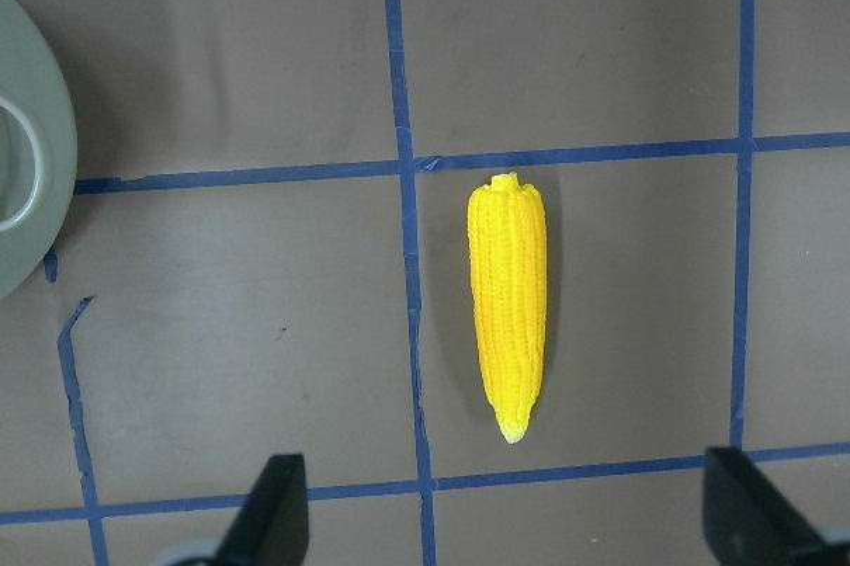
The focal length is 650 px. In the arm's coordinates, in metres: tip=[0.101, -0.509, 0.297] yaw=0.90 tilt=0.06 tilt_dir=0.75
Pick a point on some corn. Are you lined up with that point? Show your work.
Corn: at (507, 221)
Spot straight below the gripper: (446, 263)
Error right in the image ≈ 0.038 m
Error up in the image ≈ 0.034 m
Image right, in the arm's axes = (cos(yaw), sin(yaw)) = (cos(0.90), sin(0.90)) = (0.622, 0.783)
Image up, in the arm's axes = (-sin(yaw), cos(yaw)) = (-0.783, 0.622)
Move = error right × image right + error up × image up = 0.038 × (0.622, 0.783) + 0.034 × (-0.783, 0.622) = (-0.003, 0.051) m
Target = tip + move = (0.101, -0.509) + (-0.003, 0.051) = (0.098, -0.458) m
Length of the move = √((-0.003)² + 0.051²) = 0.051 m
Lined up (within 0.02 m)? 0.051 ≥ 0.02, so no
